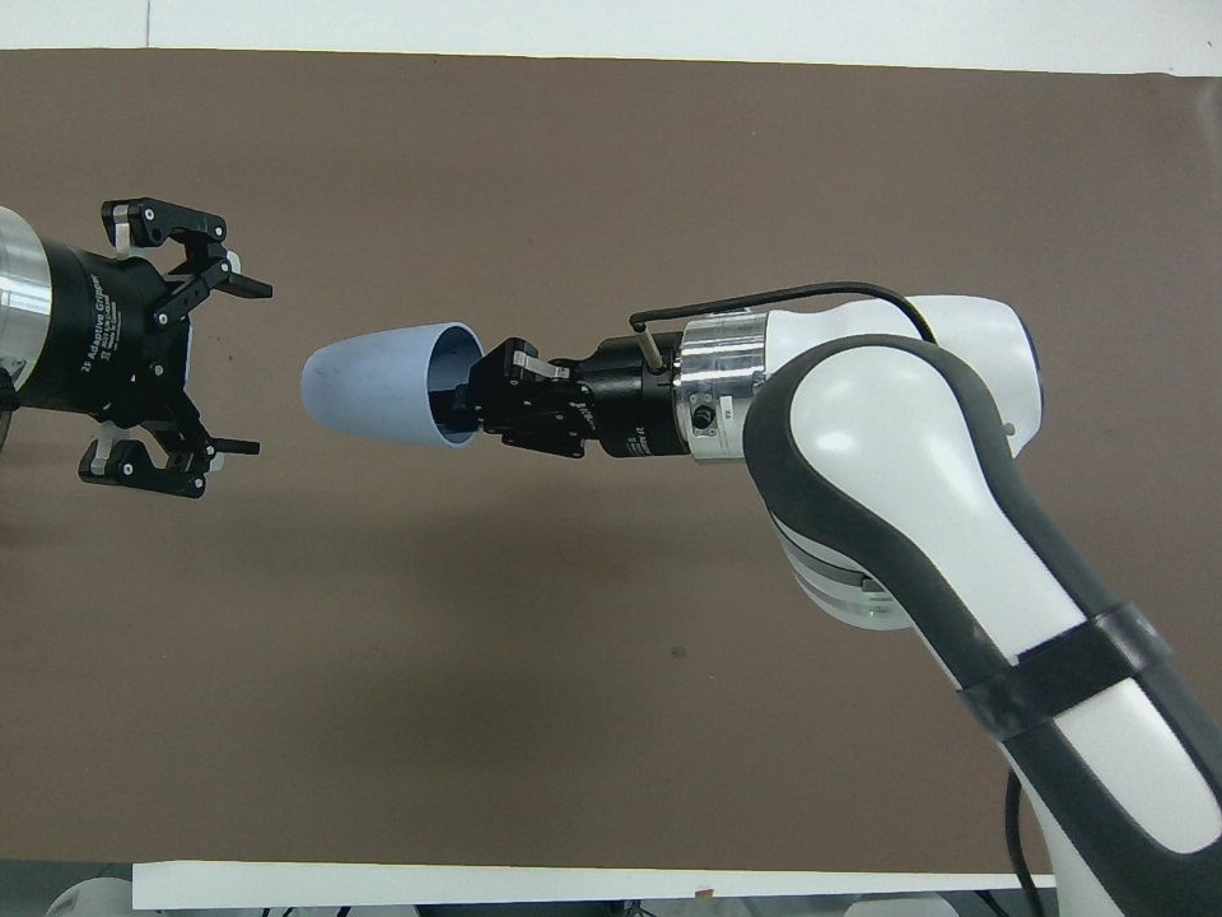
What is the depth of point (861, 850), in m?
0.818
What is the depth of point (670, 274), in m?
0.873
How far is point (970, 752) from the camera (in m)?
0.829
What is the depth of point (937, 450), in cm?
33.4
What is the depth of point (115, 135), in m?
0.877
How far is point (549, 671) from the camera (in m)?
0.837
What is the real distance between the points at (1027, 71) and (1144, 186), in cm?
16.6
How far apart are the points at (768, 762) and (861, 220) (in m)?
0.543
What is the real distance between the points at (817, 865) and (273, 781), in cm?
52.1
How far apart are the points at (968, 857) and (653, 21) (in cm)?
87.6
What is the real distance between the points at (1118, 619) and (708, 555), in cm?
54.4
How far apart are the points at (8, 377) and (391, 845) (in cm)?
62.5
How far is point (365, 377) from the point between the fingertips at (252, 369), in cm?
6.7
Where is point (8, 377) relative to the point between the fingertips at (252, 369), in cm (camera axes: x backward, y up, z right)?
17.9, -2.1, -3.9
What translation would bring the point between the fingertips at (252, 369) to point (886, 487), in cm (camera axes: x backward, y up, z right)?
17.8, -6.4, 30.2
